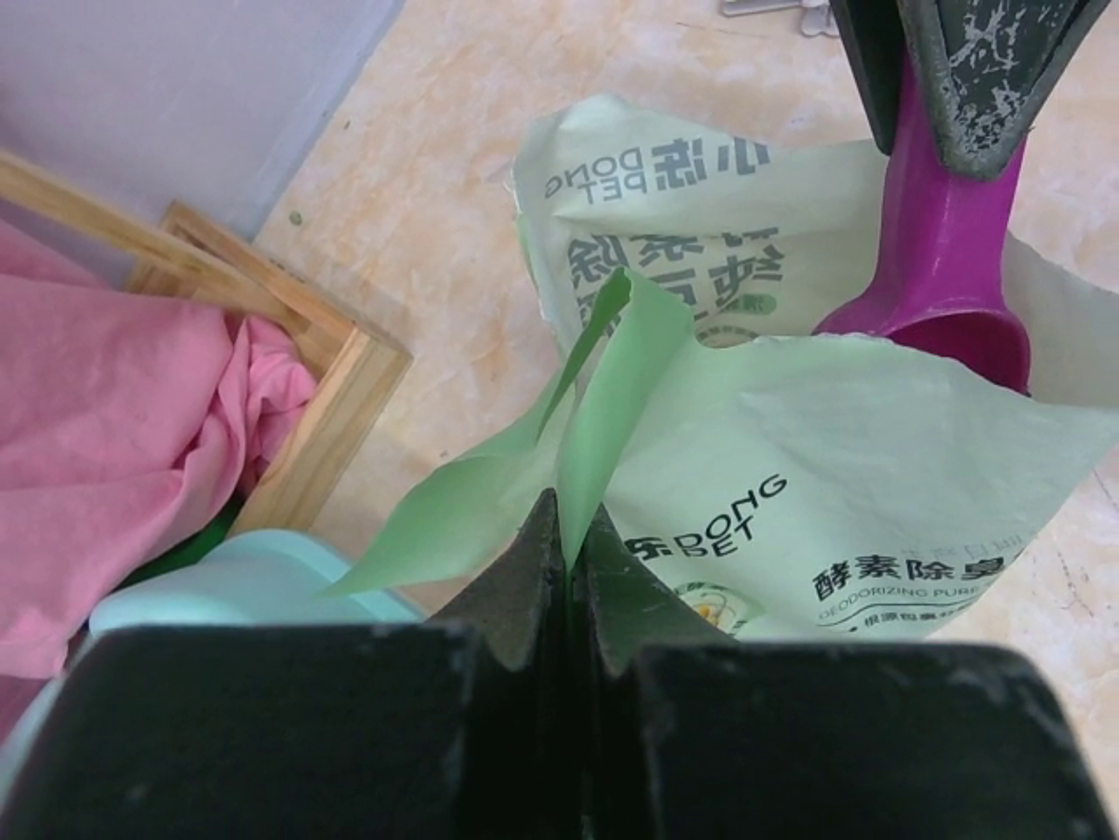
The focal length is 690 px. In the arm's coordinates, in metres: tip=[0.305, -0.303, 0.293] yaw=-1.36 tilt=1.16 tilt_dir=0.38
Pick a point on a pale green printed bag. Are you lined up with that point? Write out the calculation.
Pale green printed bag: at (810, 485)
Going straight down, the gripper lands at: (749, 567)
Error right in the image ~ 0.048 m
Error up in the image ~ 0.008 m
Image right, in the arm's axes = (cos(yaw), sin(yaw)) = (cos(-1.36), sin(-1.36)) = (0.209, -0.978)
Image up, in the arm's axes = (-sin(yaw), cos(yaw)) = (0.978, 0.209)
Move = error right * image right + error up * image up = 0.048 * (0.209, -0.978) + 0.008 * (0.978, 0.209) = (0.018, -0.045) m
New position = tip + move = (0.305, -0.303) + (0.018, -0.045) = (0.323, -0.348) m
Length of the move = sqrt(0.018**2 + (-0.045)**2) = 0.048 m
Lined up (within 0.02 m)? 0.048 >= 0.02, so no
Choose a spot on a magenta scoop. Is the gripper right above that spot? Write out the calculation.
Magenta scoop: at (934, 298)
Going straight down, the gripper lands at: (749, 567)
Error right in the image ~ 0.080 m
Error up in the image ~ 0.047 m
Image right, in the arm's axes = (cos(yaw), sin(yaw)) = (cos(-1.36), sin(-1.36)) = (0.209, -0.978)
Image up, in the arm's axes = (-sin(yaw), cos(yaw)) = (0.978, 0.209)
Move = error right * image right + error up * image up = 0.080 * (0.209, -0.978) + 0.047 * (0.978, 0.209) = (0.063, -0.068) m
New position = tip + move = (0.305, -0.303) + (0.063, -0.068) = (0.368, -0.371) m
Length of the move = sqrt(0.063**2 + (-0.068)**2) = 0.093 m
Lined up (within 0.02 m)? 0.093 >= 0.02, so no
